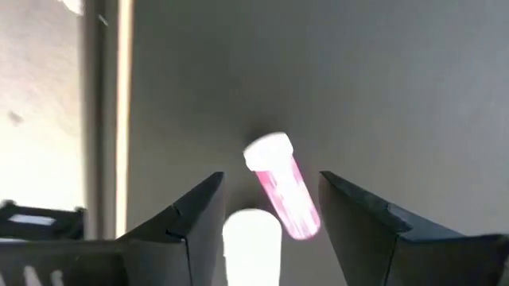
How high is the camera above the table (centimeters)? It's 15.0 centimetres up.
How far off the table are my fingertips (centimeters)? The tips are 5.2 centimetres up.
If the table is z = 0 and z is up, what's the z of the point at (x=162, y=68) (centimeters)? It's 0.0 centimetres up.
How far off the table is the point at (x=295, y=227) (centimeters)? Its height is 1.8 centimetres.
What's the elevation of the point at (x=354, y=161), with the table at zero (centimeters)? It's 0.0 centimetres up.
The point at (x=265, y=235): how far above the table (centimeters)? Its height is 1.7 centimetres.
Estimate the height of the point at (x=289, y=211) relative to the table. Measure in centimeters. It's 1.8 centimetres up.
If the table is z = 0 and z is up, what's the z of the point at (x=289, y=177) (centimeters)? Its height is 1.9 centimetres.
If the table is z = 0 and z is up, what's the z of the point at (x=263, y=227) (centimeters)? Its height is 1.5 centimetres.
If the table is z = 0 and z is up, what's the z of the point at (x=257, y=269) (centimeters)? It's 2.3 centimetres up.
